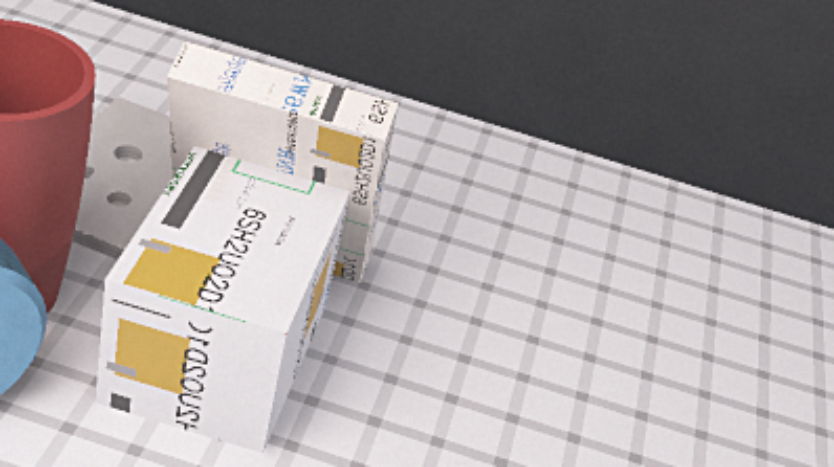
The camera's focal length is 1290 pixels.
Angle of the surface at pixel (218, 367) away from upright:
0°
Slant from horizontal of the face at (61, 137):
89°
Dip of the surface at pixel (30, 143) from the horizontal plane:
89°
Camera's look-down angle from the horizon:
36°
